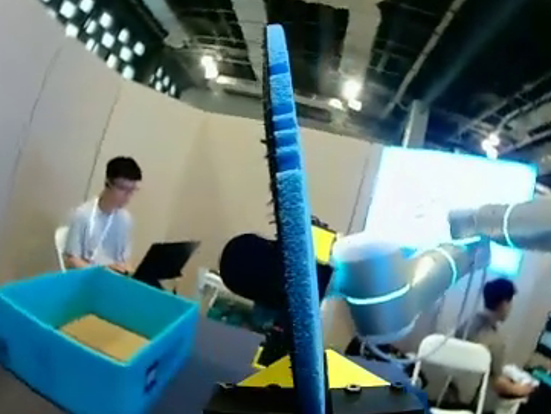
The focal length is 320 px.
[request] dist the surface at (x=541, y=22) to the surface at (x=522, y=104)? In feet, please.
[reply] approximately 6.4 ft
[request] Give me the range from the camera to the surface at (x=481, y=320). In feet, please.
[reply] approximately 5.2 ft
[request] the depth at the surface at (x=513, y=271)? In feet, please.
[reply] approximately 4.5 ft
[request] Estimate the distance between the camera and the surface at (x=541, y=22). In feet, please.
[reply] approximately 8.2 ft
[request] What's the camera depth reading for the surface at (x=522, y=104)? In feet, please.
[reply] approximately 13.5 ft
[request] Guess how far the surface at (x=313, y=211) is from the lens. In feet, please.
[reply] approximately 7.9 ft
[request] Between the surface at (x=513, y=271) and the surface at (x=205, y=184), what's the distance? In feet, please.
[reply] approximately 7.7 ft
